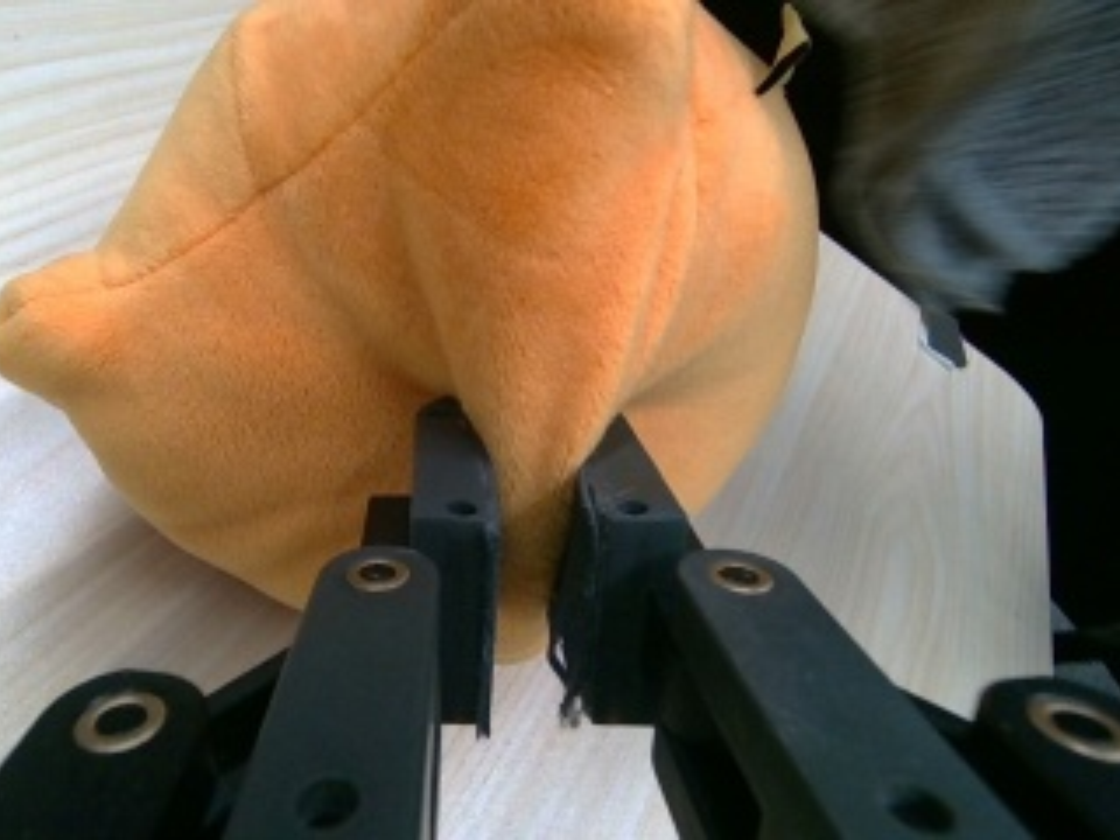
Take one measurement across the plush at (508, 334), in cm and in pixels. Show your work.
Physical size ≈ 10.7 cm
Edges: (201, 71), (703, 502)
Size in the image = sqrt((703 - 201)^2 + (502 - 71)^2) = 662 px
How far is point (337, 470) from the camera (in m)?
0.105
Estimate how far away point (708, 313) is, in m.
0.096
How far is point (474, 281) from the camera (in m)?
0.084
